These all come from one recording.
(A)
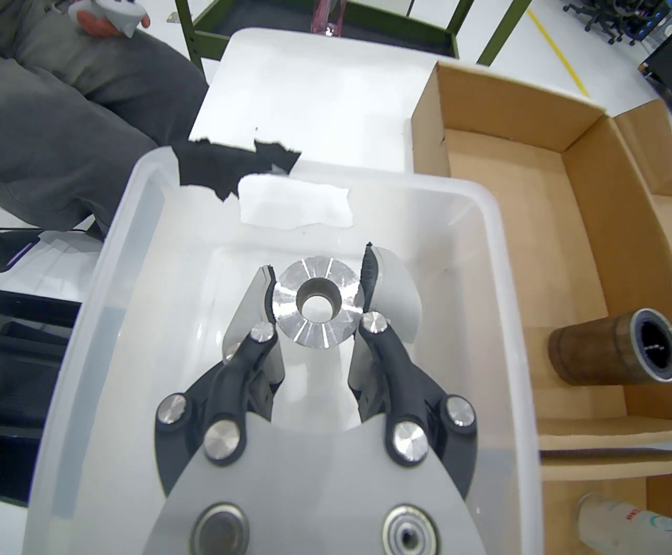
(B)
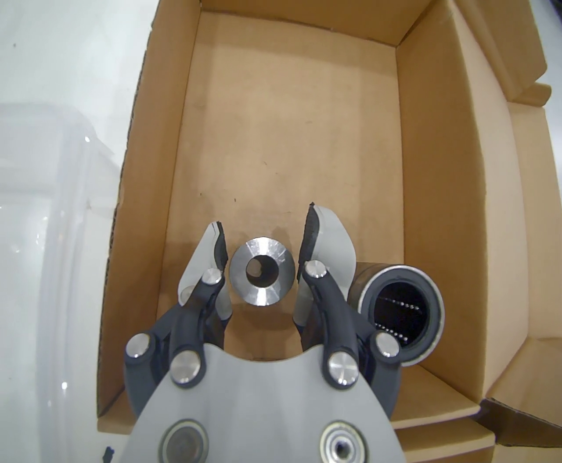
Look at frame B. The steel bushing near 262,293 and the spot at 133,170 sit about 9.6 cm from each other.
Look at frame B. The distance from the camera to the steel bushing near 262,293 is 11.4 cm.
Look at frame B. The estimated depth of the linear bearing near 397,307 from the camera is 12.2 cm.
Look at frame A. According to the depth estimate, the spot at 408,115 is 30.7 cm from the camera.
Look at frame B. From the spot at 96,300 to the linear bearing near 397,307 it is 21.2 cm.
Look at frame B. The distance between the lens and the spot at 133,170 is 11.1 cm.
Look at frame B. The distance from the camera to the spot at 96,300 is 15.3 cm.
